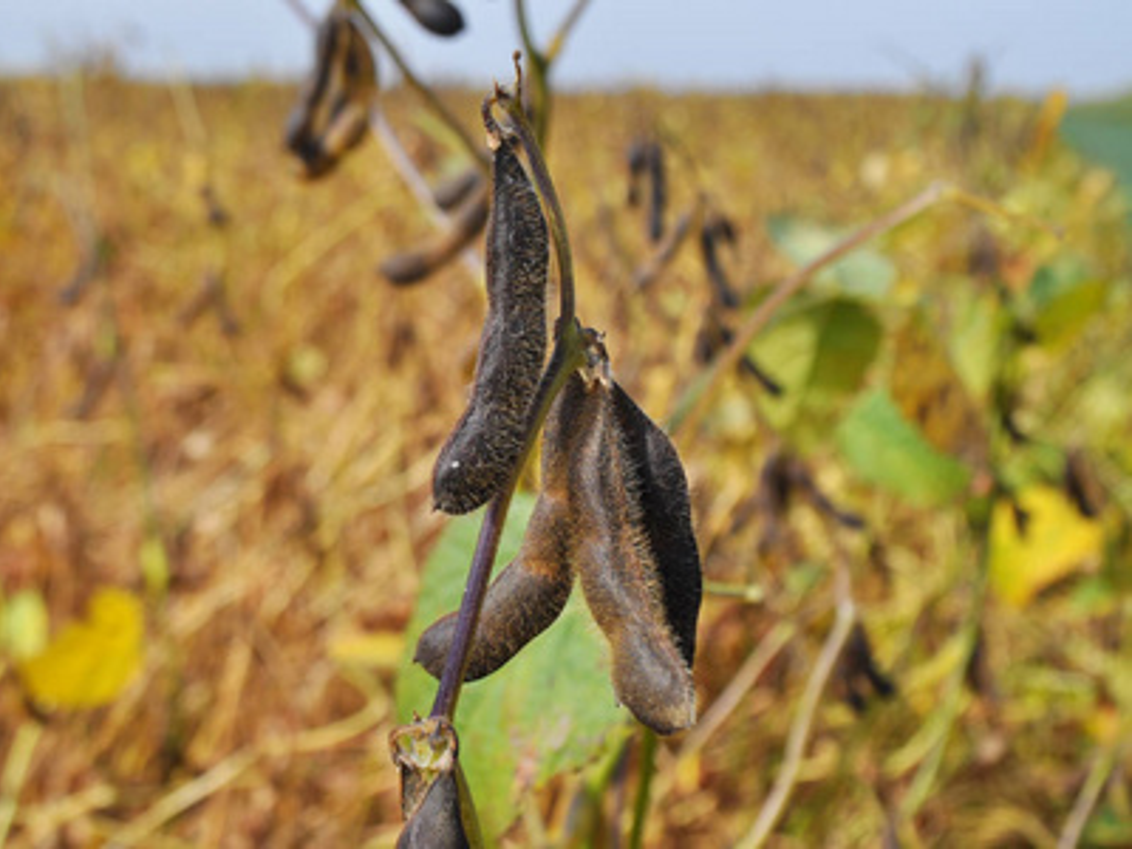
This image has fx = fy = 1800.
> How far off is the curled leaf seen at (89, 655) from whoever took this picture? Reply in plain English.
It's about 55.0 centimeters away.
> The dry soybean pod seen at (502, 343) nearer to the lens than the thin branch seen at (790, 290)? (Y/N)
Y
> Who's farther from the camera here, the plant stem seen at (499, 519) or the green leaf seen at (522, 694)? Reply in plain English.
The green leaf is farther.
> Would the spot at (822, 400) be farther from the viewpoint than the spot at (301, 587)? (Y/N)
N
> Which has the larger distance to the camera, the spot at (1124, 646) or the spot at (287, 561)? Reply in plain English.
The spot at (287, 561) is further.
